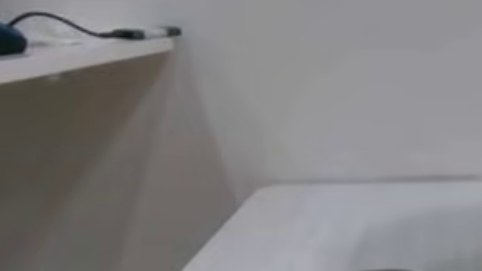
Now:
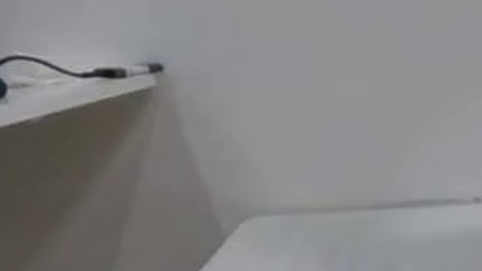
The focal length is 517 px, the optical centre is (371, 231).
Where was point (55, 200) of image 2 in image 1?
[70, 162]
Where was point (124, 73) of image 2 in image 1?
[142, 35]
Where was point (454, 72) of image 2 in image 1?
[475, 44]
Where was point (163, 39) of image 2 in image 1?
[181, 2]
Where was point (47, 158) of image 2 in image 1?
[63, 120]
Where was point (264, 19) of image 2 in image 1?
out of view
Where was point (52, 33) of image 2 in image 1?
out of view
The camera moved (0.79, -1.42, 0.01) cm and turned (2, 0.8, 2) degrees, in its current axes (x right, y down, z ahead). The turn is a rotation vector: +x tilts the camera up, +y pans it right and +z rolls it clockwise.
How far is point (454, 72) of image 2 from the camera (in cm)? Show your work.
Match in image 1: (475, 44)
Lens distortion: small
Corrected for the turn = (475, 44) rotated by (-2, -0.8, -2) degrees = (460, 61)
Disparity in y = 61 − 72 = -11 px
Pixels from centre = 61 − 231 = -170 px
Depth = (focal length × move down − pixels from centre × move ahead) ÷ disparity = (517 × (-1.42) − (-170) × 0.01) ÷ (-11) = (-734.14 − (-1.7)) ÷ (-11) = -732.44 ÷ (-11) = 66.6 cm
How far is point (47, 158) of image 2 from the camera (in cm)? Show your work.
Match in image 1: (63, 120)
Lens distortion: small
Corrected for the turn = (63, 120) rotated by (-2, -0.8, -2) degrees = (52, 149)
Disparity in y = 149 − 158 = -9 px, too small to triangulate
Estimated depth ≈ 74.2 cm
